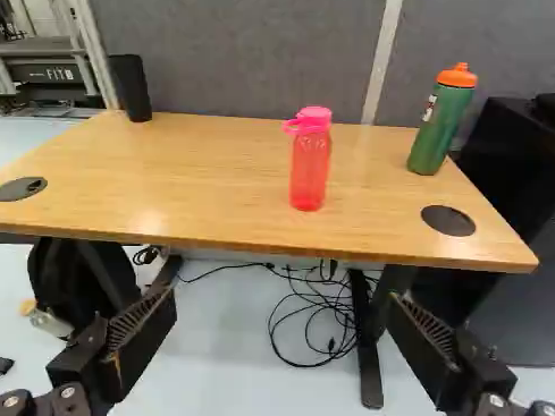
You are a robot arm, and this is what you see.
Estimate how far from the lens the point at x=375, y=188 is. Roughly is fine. 23 inches from the camera.
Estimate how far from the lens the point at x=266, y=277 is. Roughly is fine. 49 inches from the camera.
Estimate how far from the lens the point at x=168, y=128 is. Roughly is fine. 32 inches from the camera.
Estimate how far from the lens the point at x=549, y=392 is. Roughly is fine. 33 inches from the camera.
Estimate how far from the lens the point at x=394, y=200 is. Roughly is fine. 21 inches from the camera.
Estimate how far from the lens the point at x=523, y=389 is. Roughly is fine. 34 inches from the camera.
